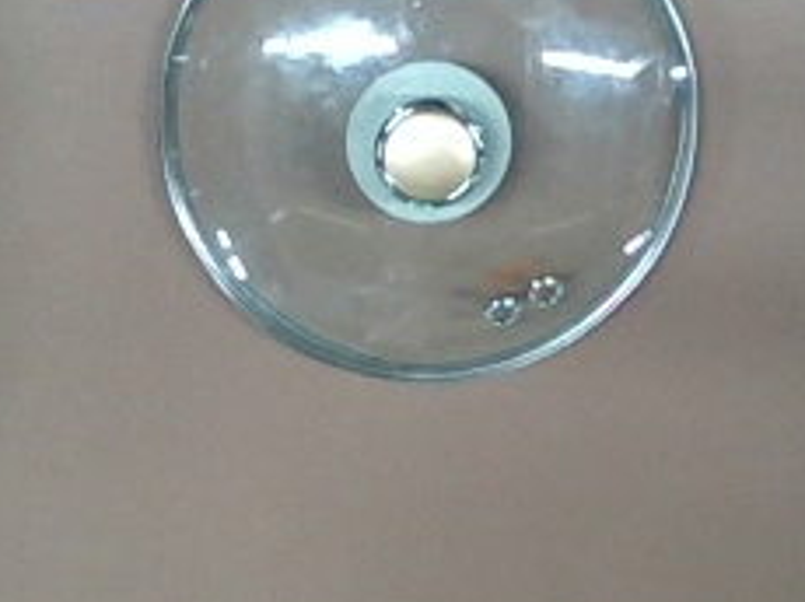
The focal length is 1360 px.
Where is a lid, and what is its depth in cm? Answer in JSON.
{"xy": [432, 85], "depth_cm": 57.3}
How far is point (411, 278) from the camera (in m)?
0.63
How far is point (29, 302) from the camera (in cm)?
63.6
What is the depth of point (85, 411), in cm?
64.9
